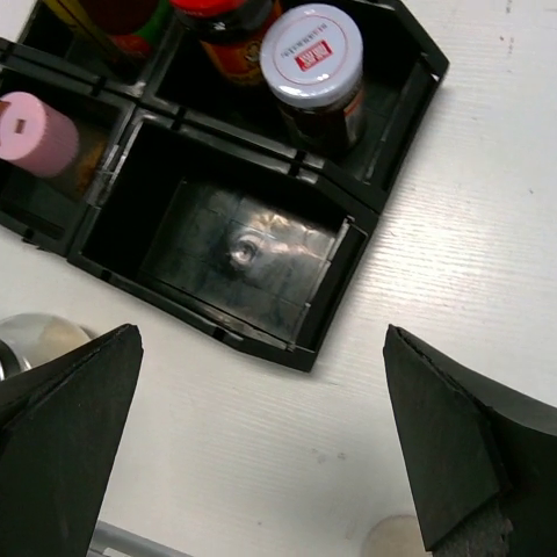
Prompt: I'm aiming for the cap at pixel x=312, y=46: left or right from here?
Response: right

Prompt: Along the approach direction, how far must the gripper still advance to reach the cap at pixel x=312, y=46 in cm?
Response: approx. 19.8 centimeters

Prompt: Is the red-lidded jar at pixel x=230, y=28 to the gripper's left or to its right?
Response: left

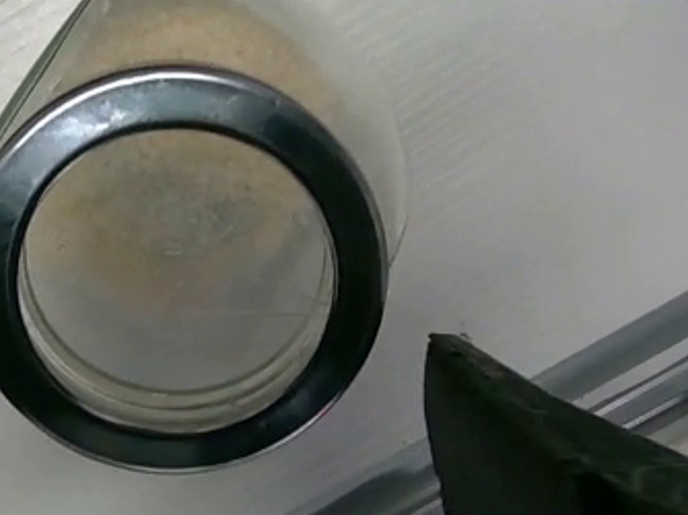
Prompt: Along the approach direction, how far must the gripper still advance to reach the silver-lidded jar at pixel x=227, y=97 in cm?
Response: approx. 1.5 centimeters

